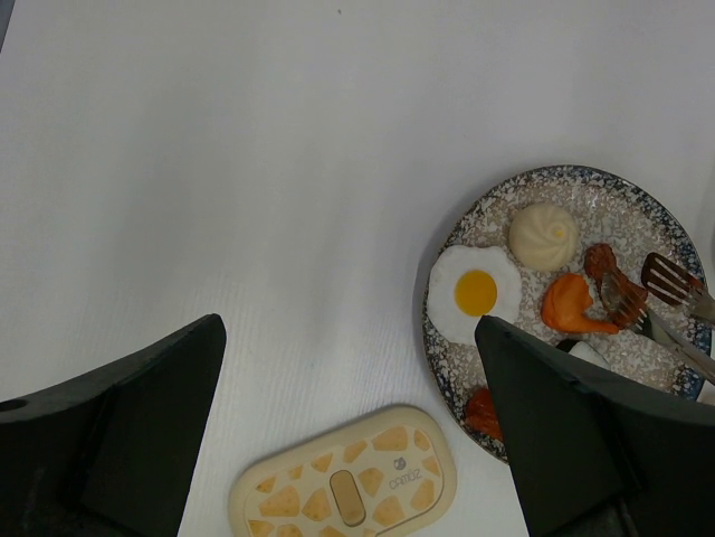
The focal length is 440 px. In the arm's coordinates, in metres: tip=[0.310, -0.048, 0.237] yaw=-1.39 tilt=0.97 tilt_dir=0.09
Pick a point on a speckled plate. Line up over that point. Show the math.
Speckled plate: pixel (615, 213)
Where the gripper would land: (321, 321)
Error right in the image ~ 0.270 m
Error up in the image ~ 0.103 m
Image right, in the arm's axes = (cos(yaw), sin(yaw)) = (cos(-1.39), sin(-1.39)) = (0.180, -0.984)
Image up, in the arm's axes = (-sin(yaw), cos(yaw)) = (0.984, 0.180)
Move = error right * image right + error up * image up = 0.270 * (0.180, -0.984) + 0.103 * (0.984, 0.180) = (0.150, -0.247) m
Target = tip + move = (0.310, -0.048) + (0.150, -0.247) = (0.460, -0.295) m
Length of the move = sqrt(0.150**2 + (-0.247)**2) = 0.289 m
Lined up before moving (within 0.02 m)? 0.289 >= 0.02, so no
